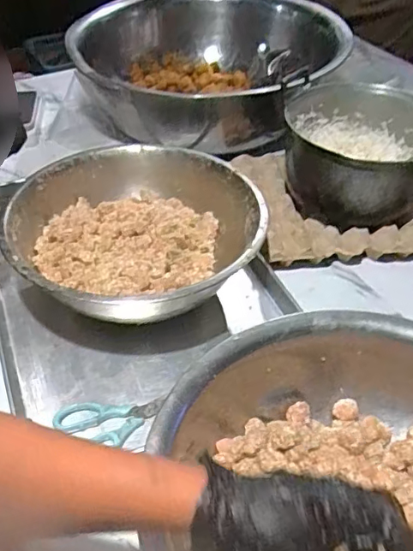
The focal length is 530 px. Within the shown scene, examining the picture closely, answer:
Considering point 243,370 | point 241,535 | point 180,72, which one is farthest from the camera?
point 180,72

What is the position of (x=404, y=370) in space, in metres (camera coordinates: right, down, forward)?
(0.222, 0.108, 0.601)

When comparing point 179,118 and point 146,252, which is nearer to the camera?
point 146,252

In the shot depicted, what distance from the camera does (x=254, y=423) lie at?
58.8 centimetres

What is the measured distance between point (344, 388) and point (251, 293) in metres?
0.211

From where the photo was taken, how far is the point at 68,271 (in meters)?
0.726

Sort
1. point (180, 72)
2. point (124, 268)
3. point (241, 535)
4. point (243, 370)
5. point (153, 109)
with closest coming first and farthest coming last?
point (241, 535) → point (243, 370) → point (124, 268) → point (153, 109) → point (180, 72)

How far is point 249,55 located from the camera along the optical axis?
51.57 inches

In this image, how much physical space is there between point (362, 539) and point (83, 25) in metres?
1.185

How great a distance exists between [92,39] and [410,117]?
2.174 ft

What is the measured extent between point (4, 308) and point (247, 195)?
0.387m

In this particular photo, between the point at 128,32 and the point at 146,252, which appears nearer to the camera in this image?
the point at 146,252

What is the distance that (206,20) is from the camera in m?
1.327

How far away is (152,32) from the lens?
1.292 metres

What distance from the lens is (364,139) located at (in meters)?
0.963

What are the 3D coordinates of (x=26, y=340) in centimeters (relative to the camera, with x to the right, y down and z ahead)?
(-24.9, 9.0, 71.3)

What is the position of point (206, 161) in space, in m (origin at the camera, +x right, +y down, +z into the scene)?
(-0.001, -0.172, 0.824)

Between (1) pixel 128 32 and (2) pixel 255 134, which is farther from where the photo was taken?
(1) pixel 128 32

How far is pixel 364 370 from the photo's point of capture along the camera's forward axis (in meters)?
0.611

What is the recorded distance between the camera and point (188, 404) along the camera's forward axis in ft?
1.658

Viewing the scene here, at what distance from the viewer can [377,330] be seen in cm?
58.2

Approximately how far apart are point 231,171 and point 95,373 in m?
0.360

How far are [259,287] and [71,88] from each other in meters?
0.845
